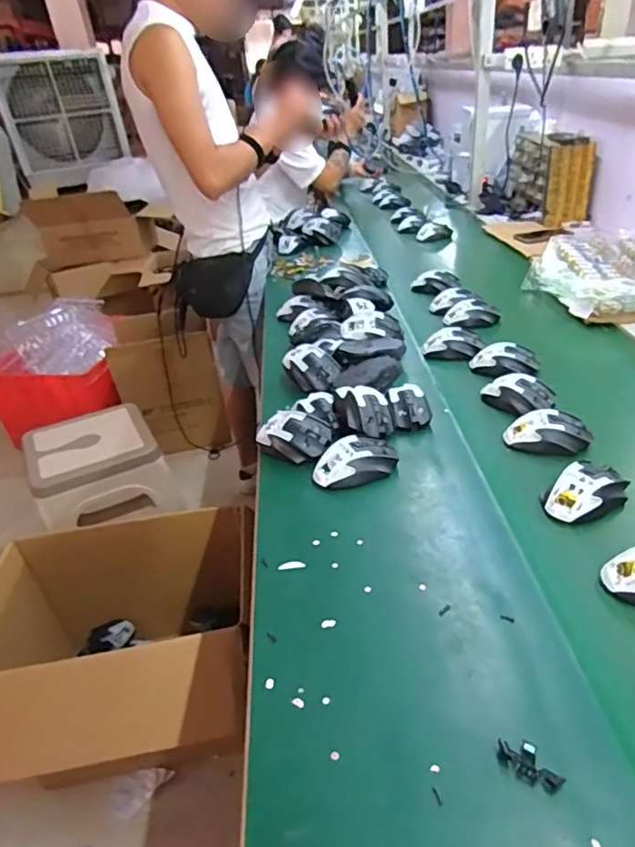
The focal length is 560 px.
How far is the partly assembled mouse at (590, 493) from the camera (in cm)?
69.4
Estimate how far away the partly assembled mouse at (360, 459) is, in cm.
75.7
